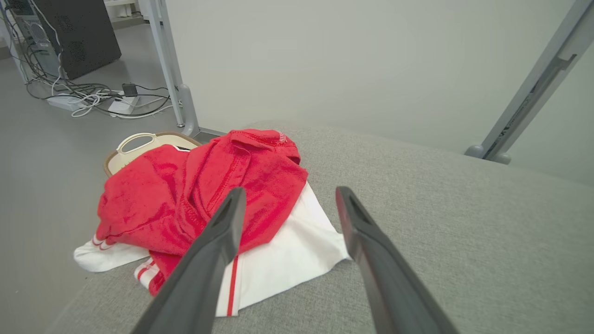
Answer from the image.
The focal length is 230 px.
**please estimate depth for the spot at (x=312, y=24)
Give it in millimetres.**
576 mm

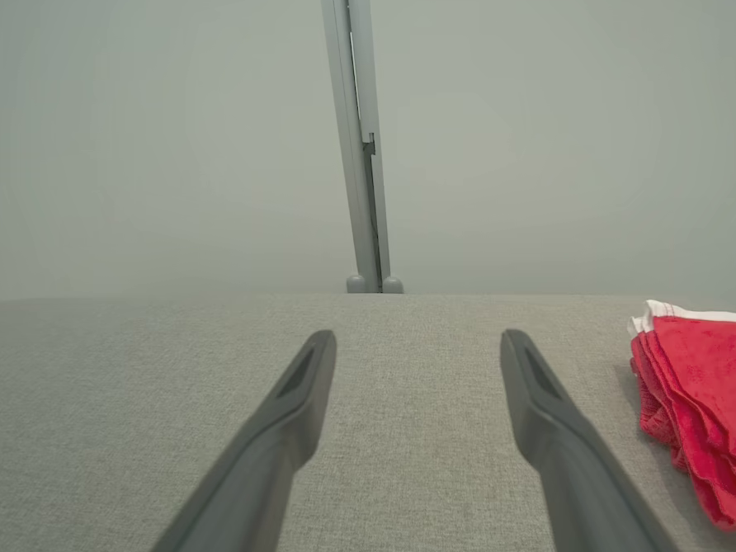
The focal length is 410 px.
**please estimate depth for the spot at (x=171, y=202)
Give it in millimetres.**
828 mm

